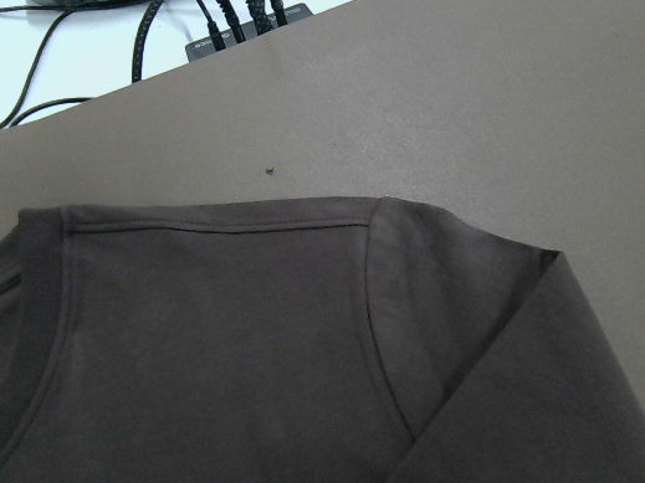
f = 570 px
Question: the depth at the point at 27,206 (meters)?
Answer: The depth is 0.256 meters.

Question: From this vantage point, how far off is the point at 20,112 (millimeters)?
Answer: It's 424 millimeters away.

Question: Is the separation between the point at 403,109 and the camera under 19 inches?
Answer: Yes.

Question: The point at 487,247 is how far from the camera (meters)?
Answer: 0.221 meters, roughly.

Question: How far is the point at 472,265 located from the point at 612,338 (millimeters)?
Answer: It's about 53 millimeters.

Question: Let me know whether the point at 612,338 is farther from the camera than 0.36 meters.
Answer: No.

